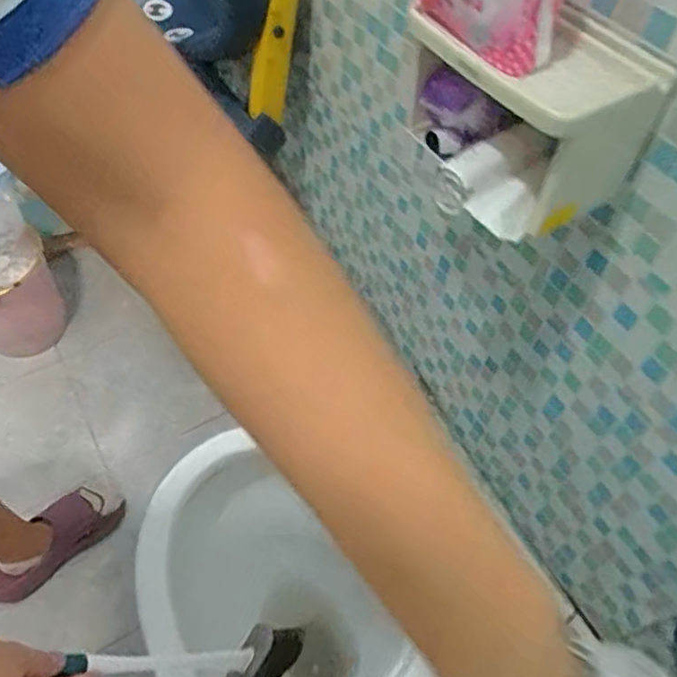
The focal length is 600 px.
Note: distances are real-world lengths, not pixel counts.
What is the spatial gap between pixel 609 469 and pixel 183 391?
0.850 meters

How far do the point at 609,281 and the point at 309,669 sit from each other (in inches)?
25.42

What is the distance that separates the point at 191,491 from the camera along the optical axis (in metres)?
0.792

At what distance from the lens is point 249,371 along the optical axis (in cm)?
21.8

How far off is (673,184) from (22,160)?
0.554 metres

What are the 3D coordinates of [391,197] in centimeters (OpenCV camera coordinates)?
(8.8, -23.5, 100.5)

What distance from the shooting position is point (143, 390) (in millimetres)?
1306

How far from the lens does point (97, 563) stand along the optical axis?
1083 millimetres

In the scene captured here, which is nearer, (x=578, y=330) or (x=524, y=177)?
(x=524, y=177)

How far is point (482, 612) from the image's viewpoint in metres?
0.193

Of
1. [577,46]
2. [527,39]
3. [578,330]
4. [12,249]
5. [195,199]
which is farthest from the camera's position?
[12,249]

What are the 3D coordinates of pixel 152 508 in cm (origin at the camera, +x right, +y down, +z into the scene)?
(-24.3, 22.3, 78.0)

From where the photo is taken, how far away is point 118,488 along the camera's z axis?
1.177 m

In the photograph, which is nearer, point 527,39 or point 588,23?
point 527,39

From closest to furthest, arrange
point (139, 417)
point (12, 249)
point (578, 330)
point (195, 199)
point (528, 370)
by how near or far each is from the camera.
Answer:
1. point (195, 199)
2. point (578, 330)
3. point (528, 370)
4. point (12, 249)
5. point (139, 417)

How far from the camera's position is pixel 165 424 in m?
1.265

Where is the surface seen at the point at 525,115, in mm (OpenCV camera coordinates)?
(153, -184, 500)

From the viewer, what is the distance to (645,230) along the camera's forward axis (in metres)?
0.600

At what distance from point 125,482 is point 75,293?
490 millimetres

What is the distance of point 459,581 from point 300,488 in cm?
6.5

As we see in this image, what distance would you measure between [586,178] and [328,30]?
0.600 metres

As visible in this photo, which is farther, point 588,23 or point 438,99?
point 438,99

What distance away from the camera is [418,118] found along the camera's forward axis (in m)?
0.689
